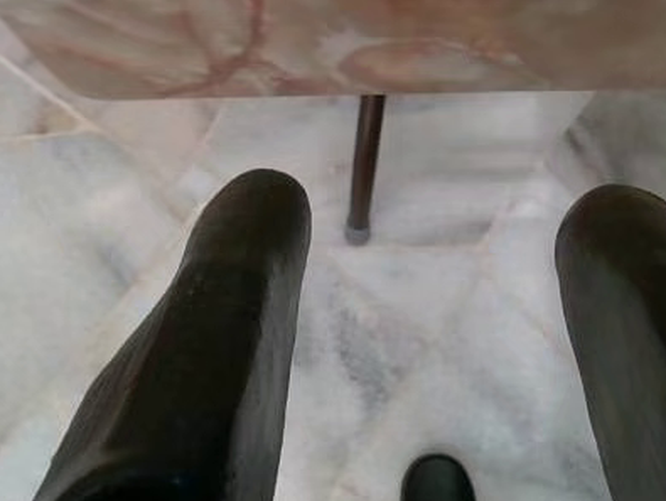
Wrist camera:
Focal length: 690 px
which is nearer, the spot at (349, 24) or the tiled floor seen at (61, 250)
the spot at (349, 24)

What is the direct line distance between the spot at (300, 474) and the tiled floor seen at (61, 250)?
about 33.6 cm

How much distance separates the camera from the spot at (263, 248)?
about 8.4 cm

Estimate how far from the lens the spot at (339, 12) is.
about 37.8 cm

